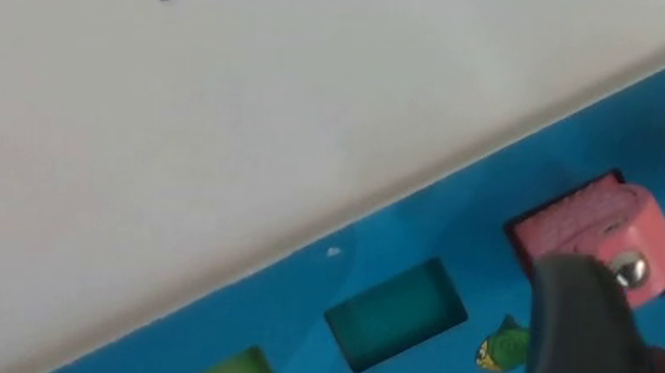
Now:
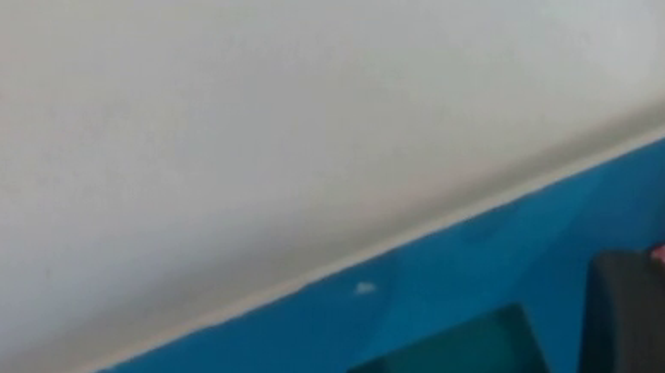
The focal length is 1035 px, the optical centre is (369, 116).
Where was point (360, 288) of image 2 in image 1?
[330, 252]
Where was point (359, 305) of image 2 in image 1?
[330, 264]
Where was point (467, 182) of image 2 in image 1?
[399, 177]
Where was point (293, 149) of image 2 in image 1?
[280, 161]
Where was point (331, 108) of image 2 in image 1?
[304, 132]
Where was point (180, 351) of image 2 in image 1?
[210, 303]
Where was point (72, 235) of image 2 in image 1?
[133, 229]
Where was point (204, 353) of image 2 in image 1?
[226, 304]
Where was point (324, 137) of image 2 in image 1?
[301, 152]
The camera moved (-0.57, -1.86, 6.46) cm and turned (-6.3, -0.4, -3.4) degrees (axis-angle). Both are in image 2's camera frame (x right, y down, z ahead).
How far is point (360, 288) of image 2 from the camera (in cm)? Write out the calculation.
Same point in image 1: (330, 252)
Lens distortion: small
Without the rotation = (330, 252) rotated by (6.3, 0.4, 3.4) degrees = (333, 135)
Parallax in y = 135 - 288 = -153 px
Pixels from centre = 135 - 116 = 19 px
Depth = (focal length * move down - pixels from centre * move ahead) / parallax = (1035 * (-1.86) - 19 * 6.46) / (-153) = (-1925.1 - 122.74) / (-153) = -2047.84 / (-153) = 13.4 cm
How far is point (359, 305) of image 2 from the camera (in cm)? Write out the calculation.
Same point in image 1: (330, 264)
Lens distortion: small
Without the rotation = (330, 264) rotated by (6.3, 0.4, 3.4) degrees = (332, 147)
Parallax in y = 147 - 305 = -158 px
Pixels from centre = 147 - 116 = 31 px
Depth = (focal length * move down - pixels from centre * move ahead) / parallax = (1035 * (-1.86) - 31 * 6.46) / (-158) = (-1925.1 - 200.26) / (-158) = -2125.36 / (-158) = 13.5 cm
